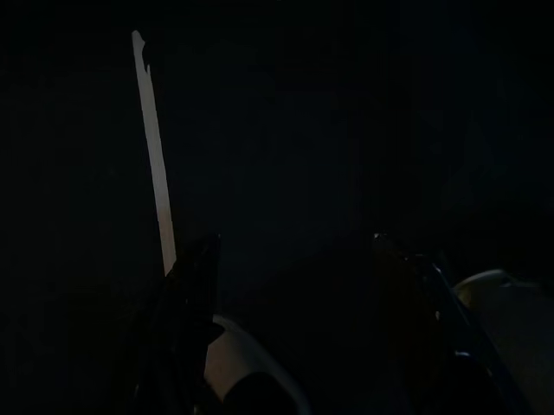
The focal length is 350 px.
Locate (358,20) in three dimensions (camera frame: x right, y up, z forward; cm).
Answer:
(14.5, 34.3, 64.9)

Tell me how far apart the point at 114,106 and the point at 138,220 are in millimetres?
250

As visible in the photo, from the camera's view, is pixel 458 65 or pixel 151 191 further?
pixel 151 191

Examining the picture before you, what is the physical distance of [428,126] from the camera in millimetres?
622

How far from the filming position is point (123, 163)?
2.458ft

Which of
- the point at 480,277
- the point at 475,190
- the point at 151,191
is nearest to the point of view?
the point at 480,277

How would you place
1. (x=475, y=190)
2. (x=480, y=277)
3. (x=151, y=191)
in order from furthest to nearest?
(x=151, y=191)
(x=475, y=190)
(x=480, y=277)

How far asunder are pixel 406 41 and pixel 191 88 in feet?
1.371

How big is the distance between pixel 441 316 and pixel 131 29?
855 mm

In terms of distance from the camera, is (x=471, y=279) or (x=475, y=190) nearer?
(x=471, y=279)

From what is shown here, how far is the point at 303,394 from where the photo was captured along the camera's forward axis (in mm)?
648

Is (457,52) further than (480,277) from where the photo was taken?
Yes

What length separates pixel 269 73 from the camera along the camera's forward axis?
2.225ft

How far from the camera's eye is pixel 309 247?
0.654 meters

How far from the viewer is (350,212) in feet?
2.103

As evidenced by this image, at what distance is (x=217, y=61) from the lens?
2.298 ft

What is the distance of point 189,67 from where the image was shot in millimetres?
714

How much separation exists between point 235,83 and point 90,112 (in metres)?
0.336

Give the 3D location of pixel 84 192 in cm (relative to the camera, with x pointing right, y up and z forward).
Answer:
(-42.9, 2.9, 76.9)

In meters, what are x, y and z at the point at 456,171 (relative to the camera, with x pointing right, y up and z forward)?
(0.306, 0.059, 0.609)

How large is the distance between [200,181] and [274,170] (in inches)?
6.03

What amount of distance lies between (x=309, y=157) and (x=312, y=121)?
68mm

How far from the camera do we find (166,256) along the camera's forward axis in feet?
2.381
